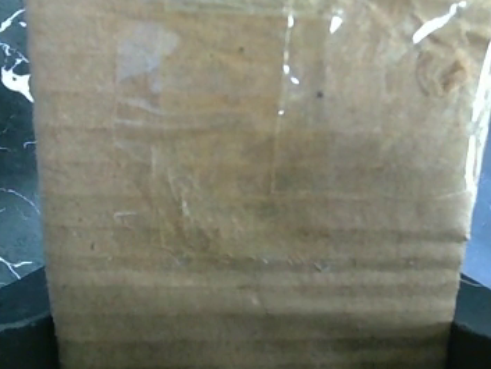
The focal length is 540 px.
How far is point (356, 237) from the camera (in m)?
0.070
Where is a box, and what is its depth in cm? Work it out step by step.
Position in the image: (263, 105)
Endpoints: (42, 198), (472, 206)
Size in pixels = √((472 − 42)² + (206 − 198)²) = 430 px
Actual size ≈ 5.5 cm
Depth = focal length × actual size / size in pixels = 540 × 5.5 / 430 = 6.9 cm
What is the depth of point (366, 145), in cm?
6.7
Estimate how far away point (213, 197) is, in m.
0.067
